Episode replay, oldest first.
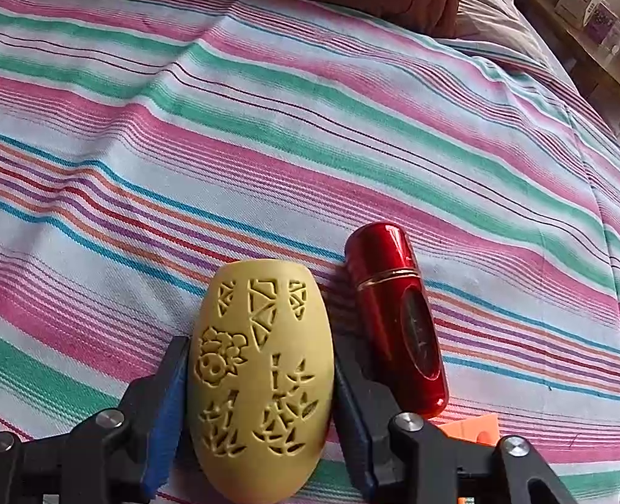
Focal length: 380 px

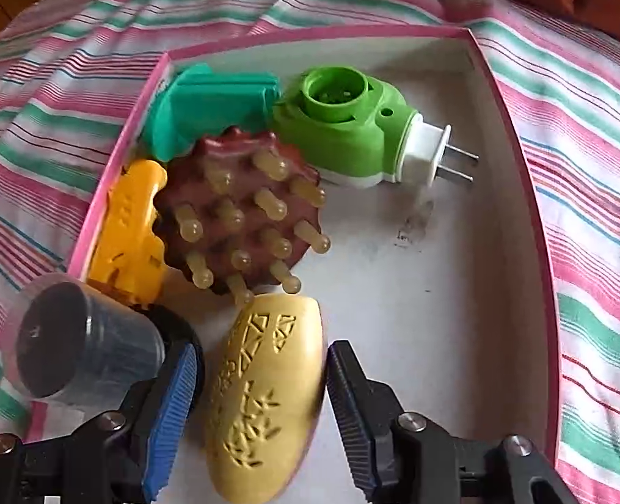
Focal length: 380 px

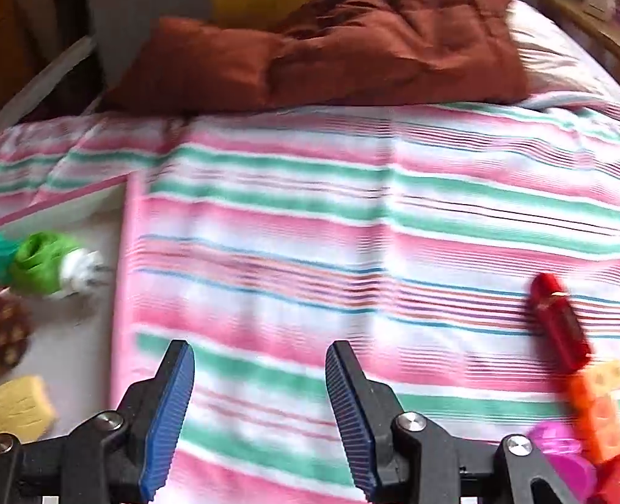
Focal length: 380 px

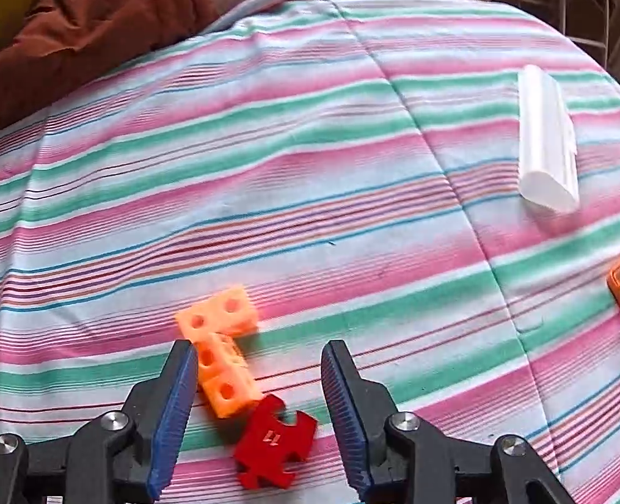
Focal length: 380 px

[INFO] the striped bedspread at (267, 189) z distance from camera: 24.7 centimetres.
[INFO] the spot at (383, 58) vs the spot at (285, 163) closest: The spot at (285, 163).
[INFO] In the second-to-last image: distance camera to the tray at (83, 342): 21.6 centimetres.
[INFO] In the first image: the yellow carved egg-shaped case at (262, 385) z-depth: 9.3 centimetres.
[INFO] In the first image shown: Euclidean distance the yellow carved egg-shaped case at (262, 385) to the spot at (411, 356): 5.1 centimetres.
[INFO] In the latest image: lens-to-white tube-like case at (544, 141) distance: 23.7 centimetres.
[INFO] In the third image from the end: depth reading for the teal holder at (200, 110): 16.6 centimetres.
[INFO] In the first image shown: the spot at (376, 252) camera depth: 13.3 centimetres.
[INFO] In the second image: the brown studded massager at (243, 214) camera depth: 12.0 centimetres.
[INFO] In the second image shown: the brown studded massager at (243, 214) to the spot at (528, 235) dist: 10.6 centimetres.
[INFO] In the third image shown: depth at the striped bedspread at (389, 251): 25.7 centimetres.
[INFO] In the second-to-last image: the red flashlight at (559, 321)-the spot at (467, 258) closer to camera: The red flashlight at (559, 321).
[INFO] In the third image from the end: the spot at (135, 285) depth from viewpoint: 14.0 centimetres.
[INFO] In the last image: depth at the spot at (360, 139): 27.0 centimetres.
